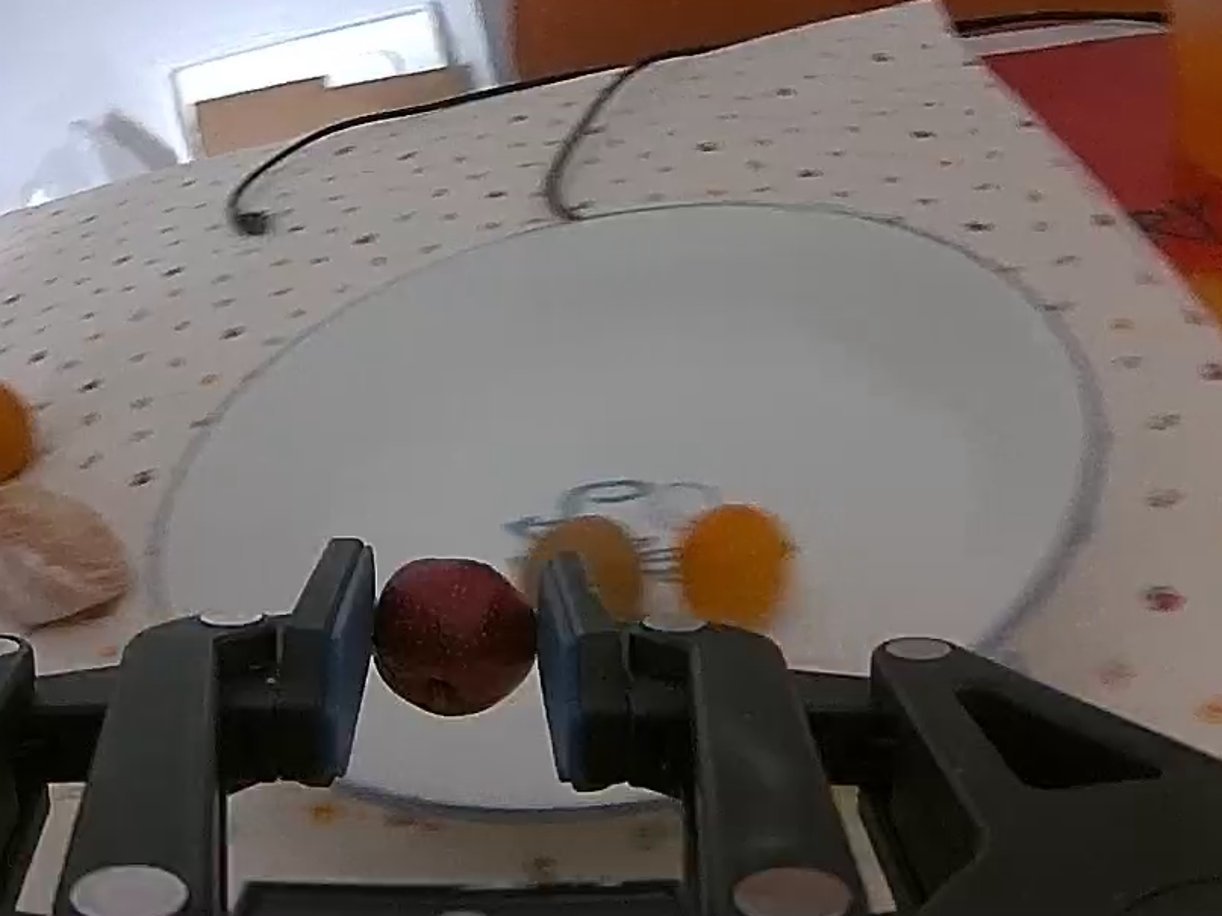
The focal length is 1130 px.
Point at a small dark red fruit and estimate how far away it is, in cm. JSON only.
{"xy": [456, 635], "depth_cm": 11.7}
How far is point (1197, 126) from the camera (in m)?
0.345
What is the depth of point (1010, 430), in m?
0.220
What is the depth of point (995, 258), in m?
0.326
